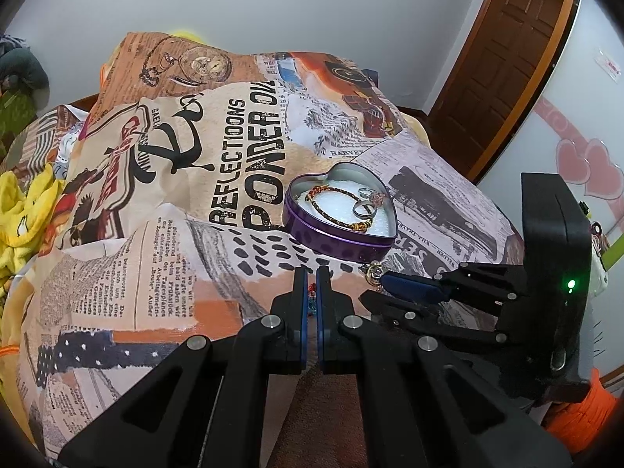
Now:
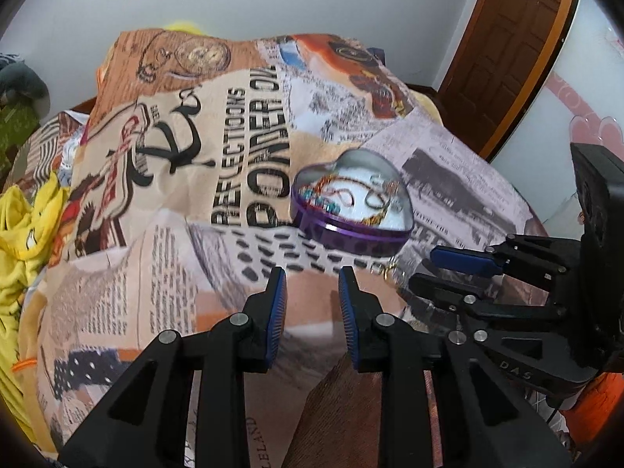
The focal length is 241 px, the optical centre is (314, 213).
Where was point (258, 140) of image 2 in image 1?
[256, 149]
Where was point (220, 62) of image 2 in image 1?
[221, 73]
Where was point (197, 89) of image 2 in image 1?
[198, 96]
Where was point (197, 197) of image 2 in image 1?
[197, 197]
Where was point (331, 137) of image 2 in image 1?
[323, 152]
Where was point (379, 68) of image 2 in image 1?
[372, 89]
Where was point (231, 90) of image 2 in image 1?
[232, 100]
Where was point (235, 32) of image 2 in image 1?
[235, 44]
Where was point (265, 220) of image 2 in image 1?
[259, 223]
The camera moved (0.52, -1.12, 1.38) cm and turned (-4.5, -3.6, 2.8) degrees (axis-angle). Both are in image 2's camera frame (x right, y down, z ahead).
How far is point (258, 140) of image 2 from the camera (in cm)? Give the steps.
Match in image 1: (256, 149)
Lens distortion: small
Without the rotation = (256, 149) rotated by (4.5, 3.6, -2.8) degrees = (267, 132)
Disparity in x = 267 - 258 = 9 px, too small to triangulate
Depth by eye ≈ 23.7 cm
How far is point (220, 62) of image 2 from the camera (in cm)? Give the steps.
Match in image 1: (221, 73)
Lens distortion: too large to triangulate
Depth by eye ≈ 40.9 cm
